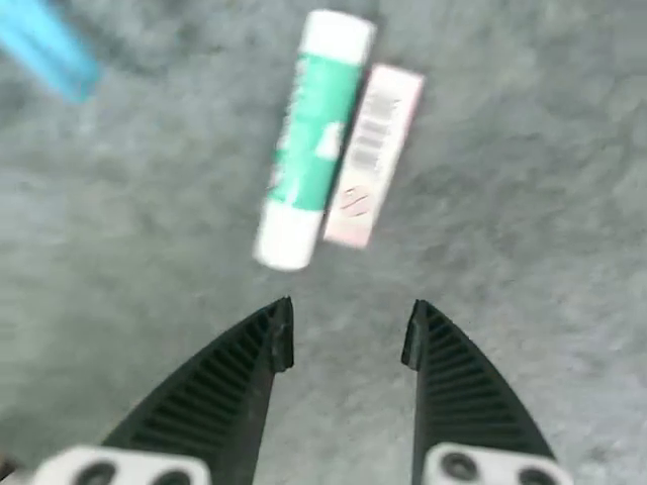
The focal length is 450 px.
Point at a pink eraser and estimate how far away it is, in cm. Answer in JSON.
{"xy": [370, 158], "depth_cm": 15.8}
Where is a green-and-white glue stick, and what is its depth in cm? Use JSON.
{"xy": [308, 137], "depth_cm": 15.2}
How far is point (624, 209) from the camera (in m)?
0.191
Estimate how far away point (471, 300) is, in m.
0.197
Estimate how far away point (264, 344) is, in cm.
11.2
